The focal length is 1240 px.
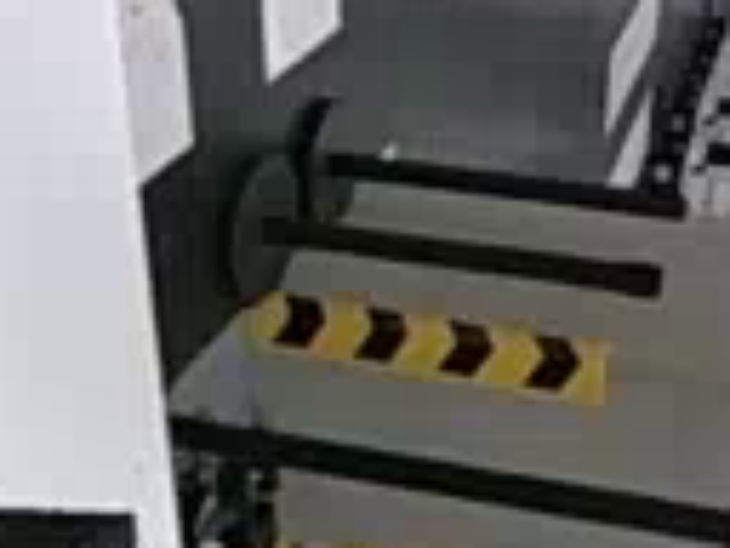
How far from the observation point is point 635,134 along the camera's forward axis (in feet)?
27.804

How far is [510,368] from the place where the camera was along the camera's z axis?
8.593 feet

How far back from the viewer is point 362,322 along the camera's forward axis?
8.975 ft

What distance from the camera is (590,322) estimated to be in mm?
2797

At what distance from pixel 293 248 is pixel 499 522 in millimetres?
776

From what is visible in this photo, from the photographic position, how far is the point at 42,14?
0.638 m

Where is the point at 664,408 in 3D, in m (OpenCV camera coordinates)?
(0.641, 0.288, 2.616)

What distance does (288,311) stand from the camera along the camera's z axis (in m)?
2.815

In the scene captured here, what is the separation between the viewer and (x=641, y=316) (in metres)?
2.798

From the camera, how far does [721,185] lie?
31.686 feet

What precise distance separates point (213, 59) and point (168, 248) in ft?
1.227

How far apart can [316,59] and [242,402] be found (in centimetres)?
79.6

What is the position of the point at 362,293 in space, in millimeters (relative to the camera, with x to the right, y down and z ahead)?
(5, 41, 2872)

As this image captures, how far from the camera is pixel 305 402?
9.579 feet

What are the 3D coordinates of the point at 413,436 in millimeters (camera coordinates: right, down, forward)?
(120, 360, 2853)
